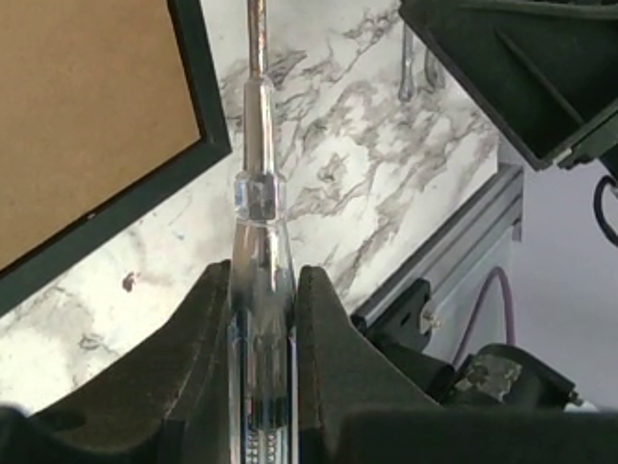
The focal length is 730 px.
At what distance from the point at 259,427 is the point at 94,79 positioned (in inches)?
8.37

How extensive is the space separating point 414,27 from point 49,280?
179 mm

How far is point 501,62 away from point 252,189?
7.14 inches

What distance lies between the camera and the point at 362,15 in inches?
18.34

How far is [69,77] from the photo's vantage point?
0.286m

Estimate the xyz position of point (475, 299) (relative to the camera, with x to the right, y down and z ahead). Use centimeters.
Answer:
(16.9, 6.7, 74.9)

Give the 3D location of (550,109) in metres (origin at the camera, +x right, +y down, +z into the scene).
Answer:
(0.092, -0.047, 0.276)

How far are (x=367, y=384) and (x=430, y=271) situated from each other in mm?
567

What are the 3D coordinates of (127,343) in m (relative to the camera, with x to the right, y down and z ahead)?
(-0.090, 0.055, 0.366)

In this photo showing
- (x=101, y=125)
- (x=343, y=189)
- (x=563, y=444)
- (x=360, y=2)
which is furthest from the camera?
(x=343, y=189)

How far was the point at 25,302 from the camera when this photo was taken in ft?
1.015

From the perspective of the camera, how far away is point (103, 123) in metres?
0.305

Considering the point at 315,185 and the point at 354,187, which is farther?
the point at 354,187

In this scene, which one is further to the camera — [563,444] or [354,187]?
[354,187]

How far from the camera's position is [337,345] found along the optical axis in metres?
0.100

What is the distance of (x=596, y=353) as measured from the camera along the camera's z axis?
821 mm

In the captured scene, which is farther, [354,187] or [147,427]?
[354,187]

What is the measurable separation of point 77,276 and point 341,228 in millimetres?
223

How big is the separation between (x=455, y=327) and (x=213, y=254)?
15.04 inches

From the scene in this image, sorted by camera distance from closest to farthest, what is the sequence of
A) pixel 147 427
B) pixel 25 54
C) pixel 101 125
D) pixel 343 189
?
pixel 147 427
pixel 25 54
pixel 101 125
pixel 343 189

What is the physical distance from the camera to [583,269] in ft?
2.559

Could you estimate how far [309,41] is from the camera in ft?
1.402

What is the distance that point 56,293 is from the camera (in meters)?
0.321
